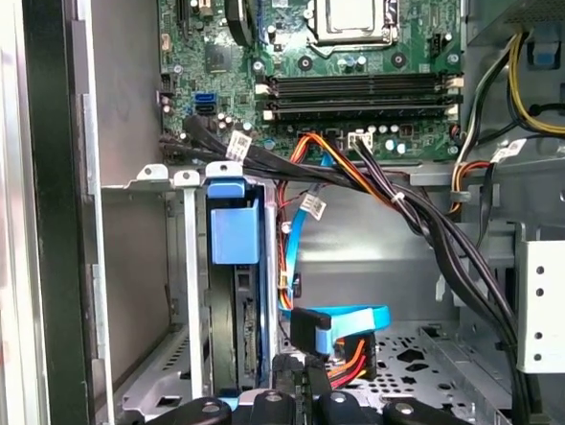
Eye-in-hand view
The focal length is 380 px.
Q1. Estimate the distance from the camera to the disk at pixel (x=225, y=318).
1) 0.186m
2) 0.092m
3) 0.045m
A1. 1)

Q2. Estimate the distance from the camera to pixel (x=266, y=113).
1) 0.625m
2) 1.323m
3) 0.295m
A2. 3)

Q3. Estimate the distance from the camera to pixel (x=474, y=413).
1) 0.213m
2) 0.403m
A3. 1)

Q4. Estimate the distance from the camera to pixel (x=457, y=211).
1) 0.158m
2) 0.289m
A4. 2)

